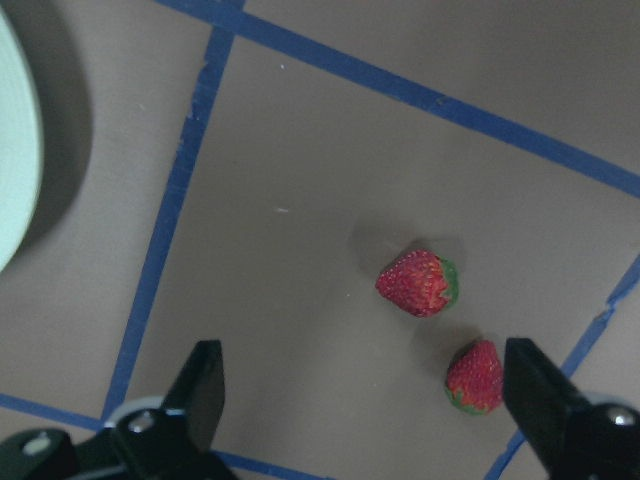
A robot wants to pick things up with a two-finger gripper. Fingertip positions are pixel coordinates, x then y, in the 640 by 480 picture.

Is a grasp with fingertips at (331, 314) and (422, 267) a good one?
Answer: No

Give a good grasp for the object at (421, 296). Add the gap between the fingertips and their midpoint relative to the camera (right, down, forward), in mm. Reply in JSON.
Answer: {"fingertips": [[417, 328], [424, 214]], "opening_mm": 64, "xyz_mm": [47, 18, 237]}

